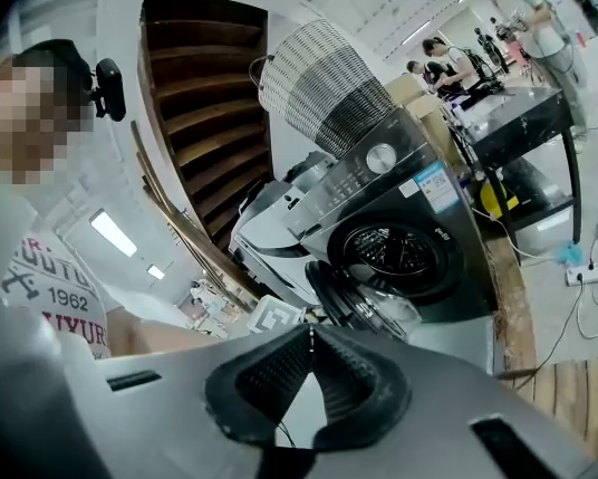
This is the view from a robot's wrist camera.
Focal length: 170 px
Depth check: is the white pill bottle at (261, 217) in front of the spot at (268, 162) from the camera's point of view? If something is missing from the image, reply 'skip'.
skip

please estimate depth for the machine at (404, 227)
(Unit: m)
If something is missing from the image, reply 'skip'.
0.40

